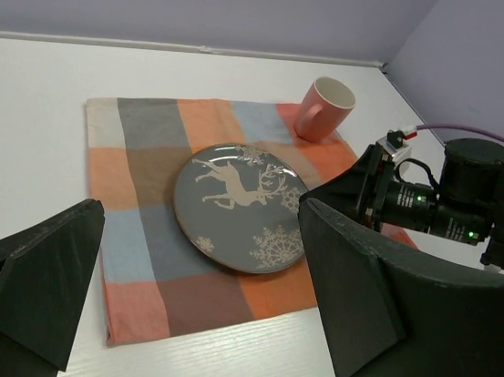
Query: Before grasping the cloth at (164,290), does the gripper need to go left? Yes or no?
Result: yes
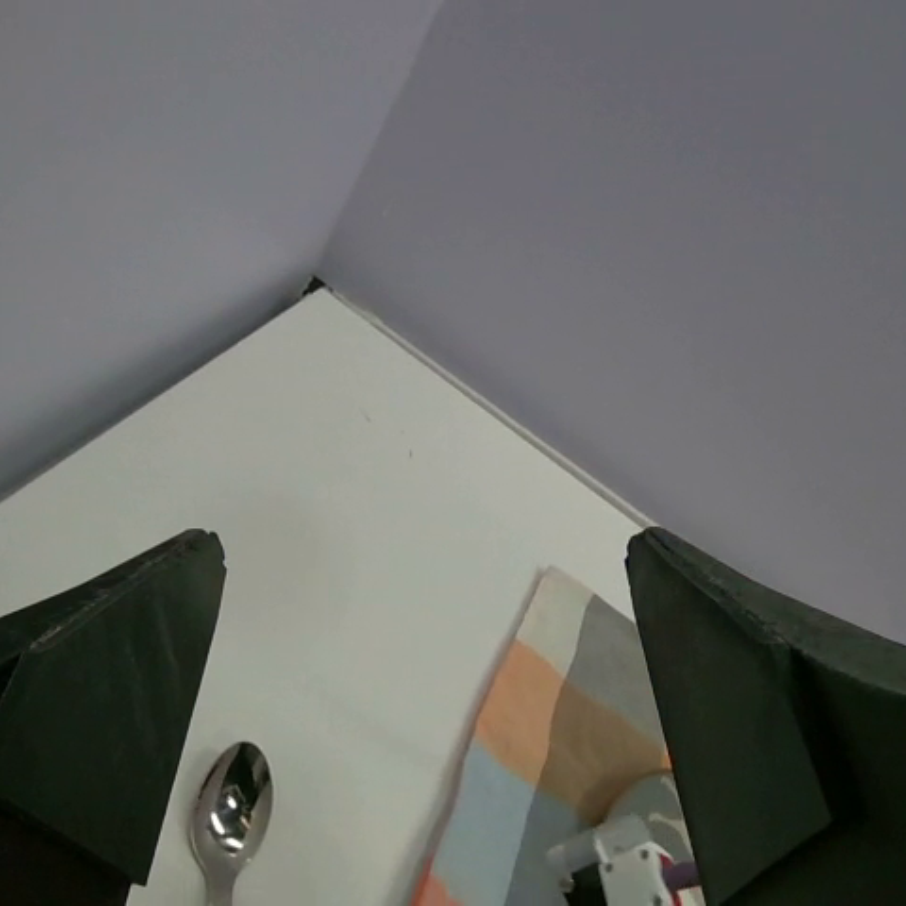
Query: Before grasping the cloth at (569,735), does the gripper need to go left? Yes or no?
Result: no
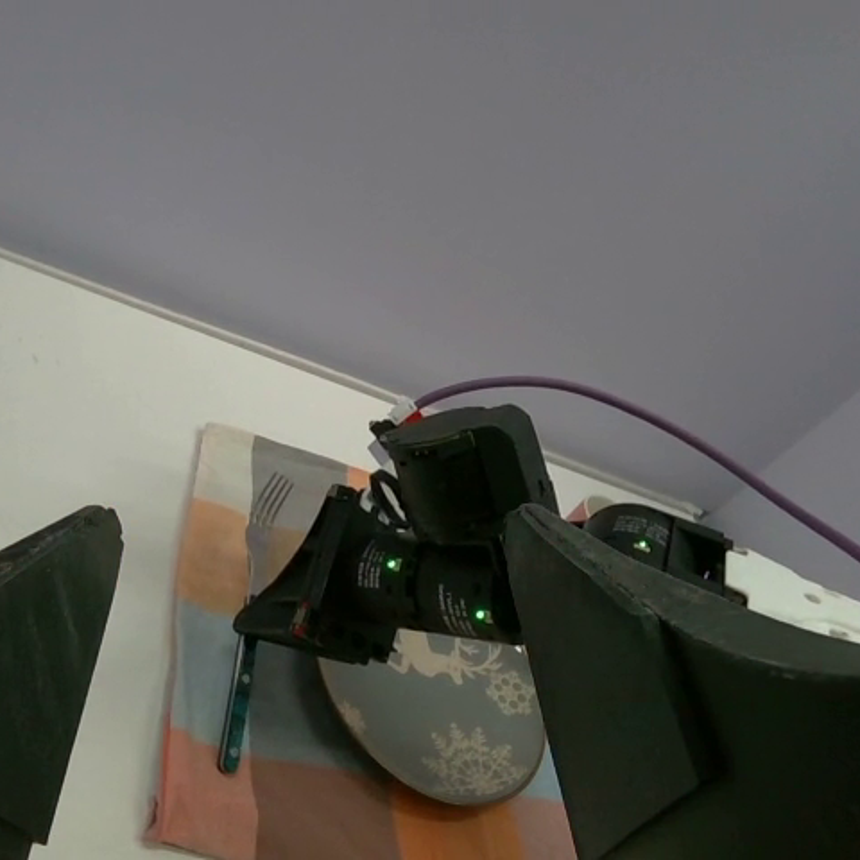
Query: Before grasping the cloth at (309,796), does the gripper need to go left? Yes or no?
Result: yes
